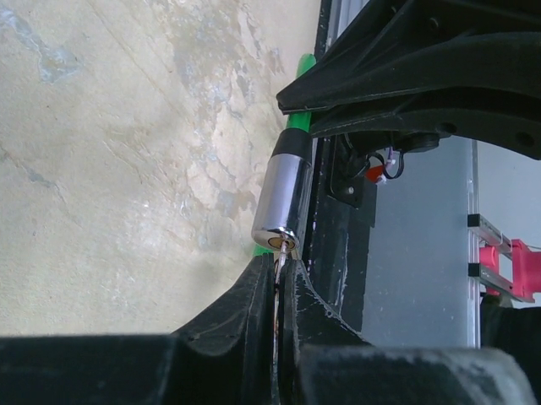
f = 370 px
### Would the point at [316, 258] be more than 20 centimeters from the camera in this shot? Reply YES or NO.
YES.

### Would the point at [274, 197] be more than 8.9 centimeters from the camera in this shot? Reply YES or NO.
YES.

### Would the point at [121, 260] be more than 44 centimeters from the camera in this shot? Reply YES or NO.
NO.

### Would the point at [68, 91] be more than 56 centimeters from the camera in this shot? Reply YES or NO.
NO.

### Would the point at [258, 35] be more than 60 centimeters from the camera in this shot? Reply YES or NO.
NO.

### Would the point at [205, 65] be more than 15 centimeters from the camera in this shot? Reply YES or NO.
YES.

